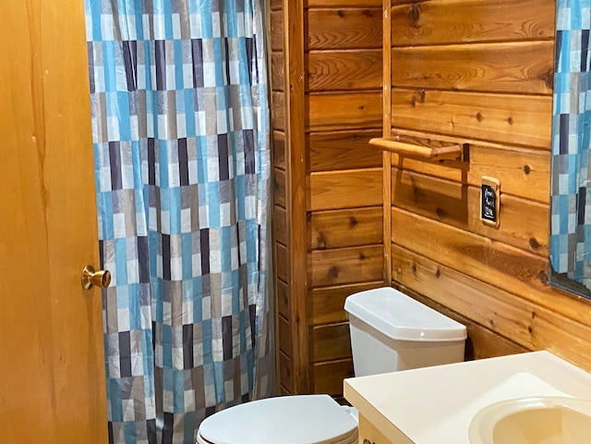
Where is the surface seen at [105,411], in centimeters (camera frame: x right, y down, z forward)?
(-51, 51, 212)

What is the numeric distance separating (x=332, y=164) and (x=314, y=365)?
72 centimetres

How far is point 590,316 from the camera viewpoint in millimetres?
1781

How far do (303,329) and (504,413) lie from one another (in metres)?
1.23

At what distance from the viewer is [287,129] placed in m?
2.64

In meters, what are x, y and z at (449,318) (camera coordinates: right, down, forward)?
(0.46, 0.29, 2.34)

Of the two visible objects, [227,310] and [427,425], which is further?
[227,310]

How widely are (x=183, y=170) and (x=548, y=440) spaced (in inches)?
60.6

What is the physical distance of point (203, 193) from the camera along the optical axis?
2.76 m

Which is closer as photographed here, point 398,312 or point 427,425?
point 427,425

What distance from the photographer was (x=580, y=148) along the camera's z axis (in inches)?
70.3

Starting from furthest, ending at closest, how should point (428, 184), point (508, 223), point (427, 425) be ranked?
point (428, 184)
point (508, 223)
point (427, 425)

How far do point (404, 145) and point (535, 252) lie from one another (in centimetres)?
60

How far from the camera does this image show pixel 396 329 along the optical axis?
2271 millimetres

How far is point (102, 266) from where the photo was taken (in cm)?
266

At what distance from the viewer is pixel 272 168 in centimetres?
284

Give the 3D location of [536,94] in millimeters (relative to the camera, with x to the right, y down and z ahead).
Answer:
(590, -310, 1915)

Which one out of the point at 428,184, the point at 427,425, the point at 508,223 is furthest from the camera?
the point at 428,184

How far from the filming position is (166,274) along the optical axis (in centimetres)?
277

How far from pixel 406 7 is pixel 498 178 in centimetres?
69

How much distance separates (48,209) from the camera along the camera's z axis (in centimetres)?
177

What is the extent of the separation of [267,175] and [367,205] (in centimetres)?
38

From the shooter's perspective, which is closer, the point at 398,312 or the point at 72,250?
the point at 72,250
